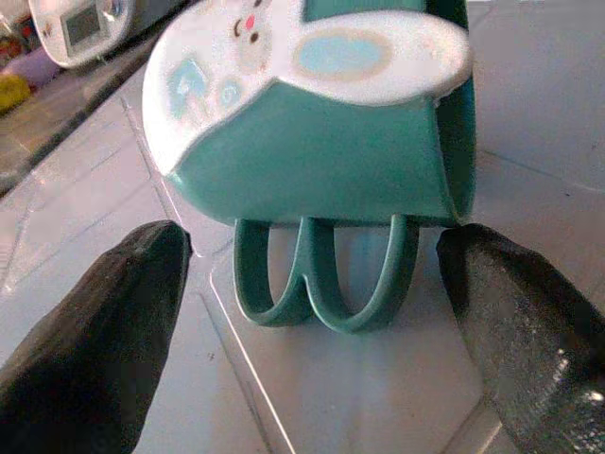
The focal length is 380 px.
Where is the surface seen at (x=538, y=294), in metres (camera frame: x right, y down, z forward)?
(0.039, 0.012, 0.064)

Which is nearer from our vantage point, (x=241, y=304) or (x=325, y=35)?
(x=325, y=35)

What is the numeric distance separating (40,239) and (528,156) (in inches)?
11.32

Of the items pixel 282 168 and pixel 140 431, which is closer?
pixel 140 431

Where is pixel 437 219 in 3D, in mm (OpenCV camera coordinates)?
(32, -1, 90)

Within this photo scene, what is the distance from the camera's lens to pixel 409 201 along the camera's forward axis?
8.9 centimetres

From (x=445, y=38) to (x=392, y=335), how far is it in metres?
0.068

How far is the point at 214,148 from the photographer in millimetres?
102

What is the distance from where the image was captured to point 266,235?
0.120m

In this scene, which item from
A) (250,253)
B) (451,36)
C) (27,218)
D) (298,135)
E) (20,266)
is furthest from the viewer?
(27,218)

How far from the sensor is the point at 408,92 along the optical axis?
0.074m

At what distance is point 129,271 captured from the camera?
2.79 inches

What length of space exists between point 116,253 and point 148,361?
0.023 metres

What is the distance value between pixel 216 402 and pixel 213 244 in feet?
0.223

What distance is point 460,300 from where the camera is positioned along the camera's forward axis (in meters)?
0.086

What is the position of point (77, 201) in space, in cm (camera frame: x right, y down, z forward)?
(-16.5, -1.5, 28.2)

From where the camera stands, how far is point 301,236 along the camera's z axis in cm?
10.4

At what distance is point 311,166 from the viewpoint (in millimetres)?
91

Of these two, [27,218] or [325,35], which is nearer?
[325,35]

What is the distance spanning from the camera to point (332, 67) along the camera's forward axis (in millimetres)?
81

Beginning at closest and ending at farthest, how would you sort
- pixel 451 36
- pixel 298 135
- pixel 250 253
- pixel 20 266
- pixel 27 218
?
pixel 451 36 < pixel 298 135 < pixel 250 253 < pixel 20 266 < pixel 27 218

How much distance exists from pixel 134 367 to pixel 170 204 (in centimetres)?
14.7

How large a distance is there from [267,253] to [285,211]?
1.8 centimetres
